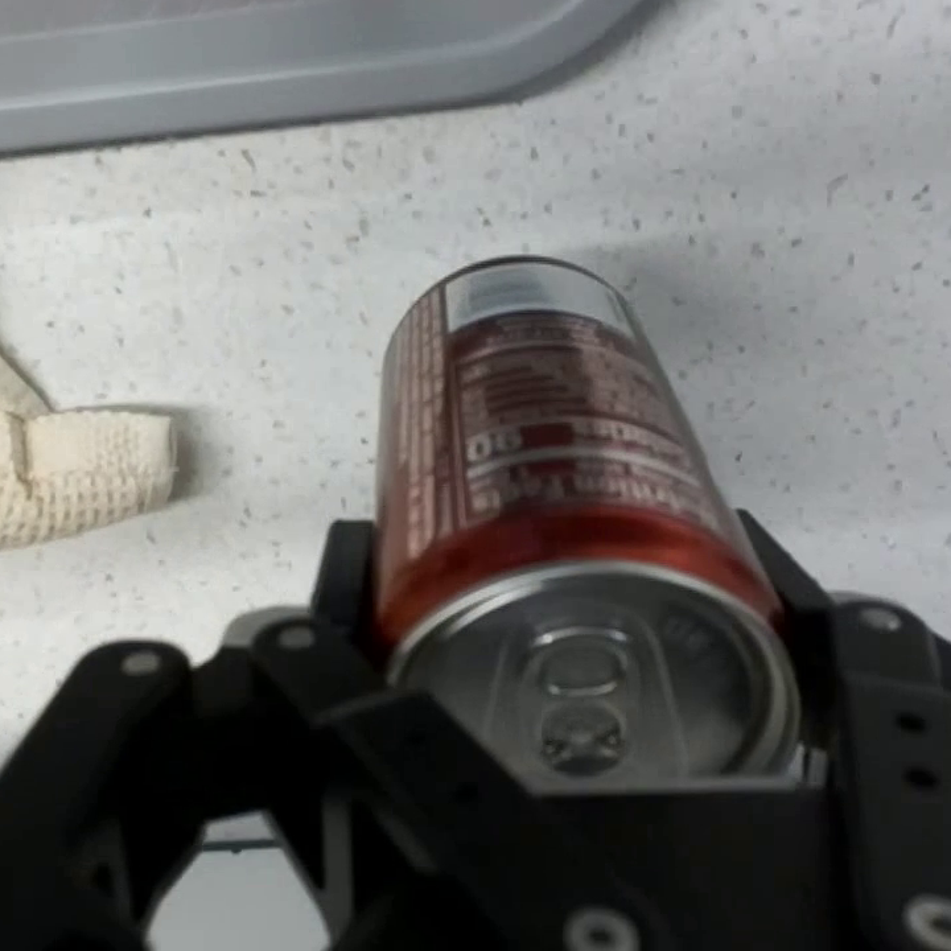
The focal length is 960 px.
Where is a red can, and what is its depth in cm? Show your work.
Position in the image: (577, 605)
Edges: (379, 542), (727, 504)
Size in the image = sqrt((727 - 379)^2 + (542 - 504)^2) = 350 px
Physical size ≈ 5.0 cm
Distance from the camera = focal length * physical size / size in the image = 960 * 5.0 / 350 = 13.7 cm
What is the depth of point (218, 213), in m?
0.24
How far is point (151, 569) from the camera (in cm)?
31.4
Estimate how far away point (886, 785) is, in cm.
8.4
